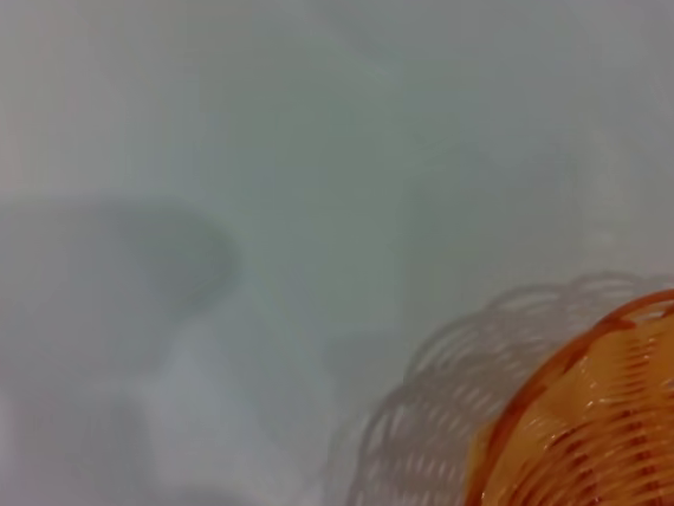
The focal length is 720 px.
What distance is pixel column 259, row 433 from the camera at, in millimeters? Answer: ~211 millimeters
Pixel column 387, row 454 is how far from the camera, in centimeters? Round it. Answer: ~22 centimeters
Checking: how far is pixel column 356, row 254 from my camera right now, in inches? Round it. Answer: ~9 inches
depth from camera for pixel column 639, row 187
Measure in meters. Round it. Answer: ~0.26 meters
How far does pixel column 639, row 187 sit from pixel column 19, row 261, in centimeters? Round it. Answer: ~21 centimeters
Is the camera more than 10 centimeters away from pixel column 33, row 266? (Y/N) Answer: Y
